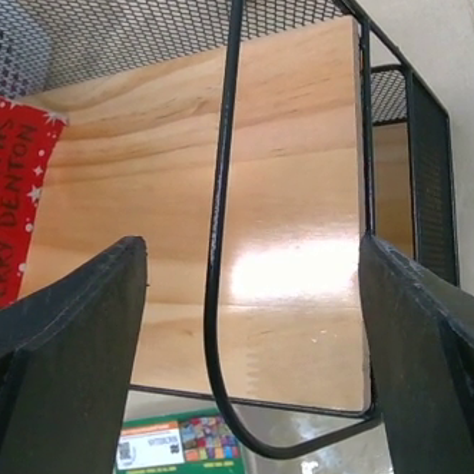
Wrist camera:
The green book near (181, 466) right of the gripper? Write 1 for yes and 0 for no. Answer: 0
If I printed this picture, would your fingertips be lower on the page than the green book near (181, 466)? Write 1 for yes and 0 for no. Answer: 0.
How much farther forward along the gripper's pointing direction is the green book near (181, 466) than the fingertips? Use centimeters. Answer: 1.6 cm from the fingertips.
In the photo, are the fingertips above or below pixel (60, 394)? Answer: The fingertips appear above pixel (60, 394) in the photo.
